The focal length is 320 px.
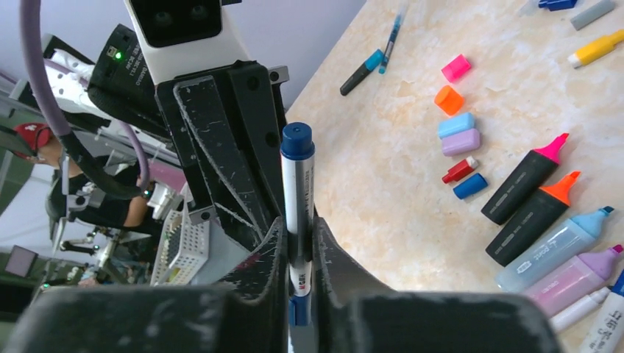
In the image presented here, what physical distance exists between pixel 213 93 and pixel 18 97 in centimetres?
36.0

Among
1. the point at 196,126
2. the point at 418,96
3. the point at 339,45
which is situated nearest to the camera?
the point at 196,126

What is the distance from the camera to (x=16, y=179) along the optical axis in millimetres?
2760

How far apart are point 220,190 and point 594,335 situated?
0.269 meters

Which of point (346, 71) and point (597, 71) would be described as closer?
point (597, 71)

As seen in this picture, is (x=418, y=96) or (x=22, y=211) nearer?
(x=418, y=96)

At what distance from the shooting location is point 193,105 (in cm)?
16.5

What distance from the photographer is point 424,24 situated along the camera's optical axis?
1.669 feet

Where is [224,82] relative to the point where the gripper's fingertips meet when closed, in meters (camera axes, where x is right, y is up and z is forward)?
(-0.044, 0.073, 0.024)

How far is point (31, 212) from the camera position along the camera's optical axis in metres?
2.988

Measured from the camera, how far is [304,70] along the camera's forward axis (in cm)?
82.9

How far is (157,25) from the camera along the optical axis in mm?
155

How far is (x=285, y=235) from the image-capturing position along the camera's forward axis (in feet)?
0.379

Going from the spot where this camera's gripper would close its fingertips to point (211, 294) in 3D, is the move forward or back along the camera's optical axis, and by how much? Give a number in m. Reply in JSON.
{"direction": "back", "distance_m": 0.116}

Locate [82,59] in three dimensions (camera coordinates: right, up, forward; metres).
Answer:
(-0.300, 0.156, 0.409)

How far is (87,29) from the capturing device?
0.668 metres

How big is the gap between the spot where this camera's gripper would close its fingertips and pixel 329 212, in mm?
380

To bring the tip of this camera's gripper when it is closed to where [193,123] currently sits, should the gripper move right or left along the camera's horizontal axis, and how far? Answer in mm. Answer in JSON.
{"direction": "left", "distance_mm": 58}

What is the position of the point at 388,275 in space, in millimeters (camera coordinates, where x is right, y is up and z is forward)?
(92, -118, 387)

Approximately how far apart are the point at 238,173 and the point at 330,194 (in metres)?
0.384

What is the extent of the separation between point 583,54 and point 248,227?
0.337 metres

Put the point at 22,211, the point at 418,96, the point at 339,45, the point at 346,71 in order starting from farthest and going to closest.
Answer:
the point at 22,211 → the point at 339,45 → the point at 346,71 → the point at 418,96

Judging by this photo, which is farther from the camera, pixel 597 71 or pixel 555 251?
pixel 597 71

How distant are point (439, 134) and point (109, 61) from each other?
336 millimetres

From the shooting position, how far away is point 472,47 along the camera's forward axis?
41.4 centimetres

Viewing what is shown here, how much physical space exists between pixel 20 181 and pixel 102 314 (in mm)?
3754

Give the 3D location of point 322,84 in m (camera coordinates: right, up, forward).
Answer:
(0.024, 0.212, 0.719)
